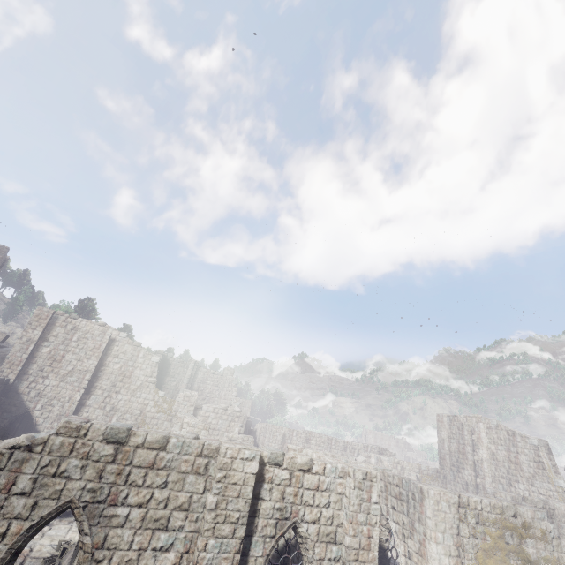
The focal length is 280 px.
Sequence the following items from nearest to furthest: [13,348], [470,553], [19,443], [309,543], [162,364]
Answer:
[19,443] < [309,543] < [470,553] < [13,348] < [162,364]

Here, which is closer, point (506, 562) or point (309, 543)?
point (309, 543)

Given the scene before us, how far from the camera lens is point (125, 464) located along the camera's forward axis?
27.2ft

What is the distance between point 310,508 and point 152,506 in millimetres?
5181

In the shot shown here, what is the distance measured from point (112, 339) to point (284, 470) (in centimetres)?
2307

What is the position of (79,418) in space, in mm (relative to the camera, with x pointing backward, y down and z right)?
(-8602, 4126, -6169)

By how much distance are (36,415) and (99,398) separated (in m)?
4.29

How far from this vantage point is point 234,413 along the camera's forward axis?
2838cm

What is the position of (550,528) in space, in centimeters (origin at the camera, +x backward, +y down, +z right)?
(-1218, 1060, 1155)

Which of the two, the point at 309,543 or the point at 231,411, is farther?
the point at 231,411

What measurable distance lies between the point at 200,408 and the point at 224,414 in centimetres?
245

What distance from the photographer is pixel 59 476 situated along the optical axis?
7664mm

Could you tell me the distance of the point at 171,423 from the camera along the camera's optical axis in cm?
2606

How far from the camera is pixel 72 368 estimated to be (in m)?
24.6

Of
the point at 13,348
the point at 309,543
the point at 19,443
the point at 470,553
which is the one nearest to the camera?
the point at 19,443

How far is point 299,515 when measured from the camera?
9602 mm

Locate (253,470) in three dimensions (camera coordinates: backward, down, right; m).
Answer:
(-9.17, 6.12, -0.93)

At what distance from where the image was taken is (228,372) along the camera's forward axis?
3822 centimetres

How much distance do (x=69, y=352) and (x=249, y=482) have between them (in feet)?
77.8

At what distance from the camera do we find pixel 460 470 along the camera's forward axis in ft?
103

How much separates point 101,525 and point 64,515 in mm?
12722

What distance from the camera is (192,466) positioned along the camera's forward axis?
8.91m

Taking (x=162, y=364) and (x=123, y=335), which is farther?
(x=162, y=364)
